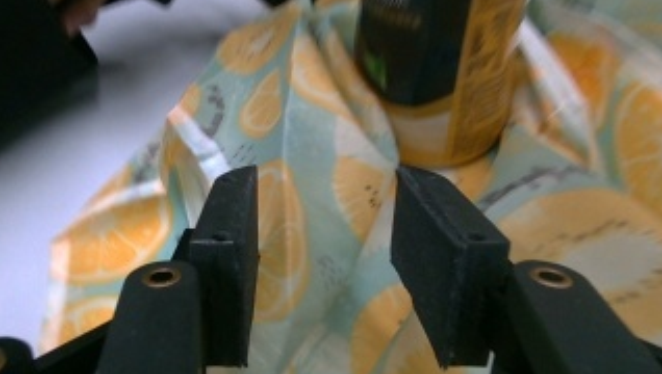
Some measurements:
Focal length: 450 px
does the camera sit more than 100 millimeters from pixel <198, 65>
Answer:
yes
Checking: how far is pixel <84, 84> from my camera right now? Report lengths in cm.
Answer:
approximately 22.7 centimeters
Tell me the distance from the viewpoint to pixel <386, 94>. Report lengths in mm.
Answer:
approximately 159 millimeters
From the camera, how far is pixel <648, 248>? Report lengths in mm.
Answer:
approximately 109 millimeters
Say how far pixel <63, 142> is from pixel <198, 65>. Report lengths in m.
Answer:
approximately 0.076 meters
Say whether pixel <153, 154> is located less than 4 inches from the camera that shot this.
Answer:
no
